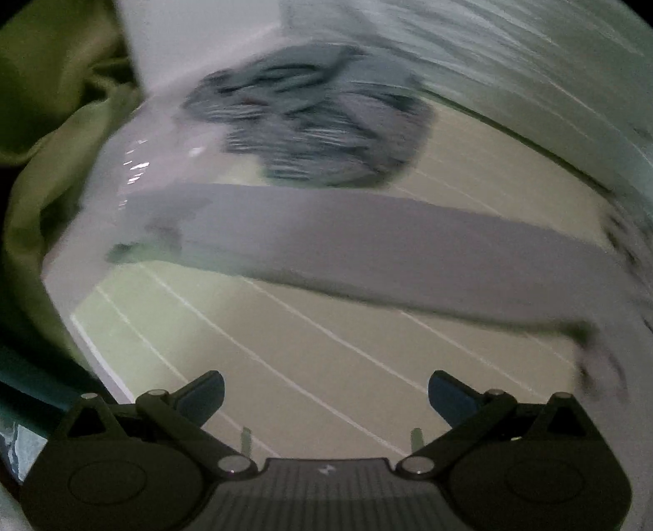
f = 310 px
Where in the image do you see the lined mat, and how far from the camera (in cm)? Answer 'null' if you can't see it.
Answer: 285,351, 20.9 centimeters
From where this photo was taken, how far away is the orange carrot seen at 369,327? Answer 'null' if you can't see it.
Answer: null
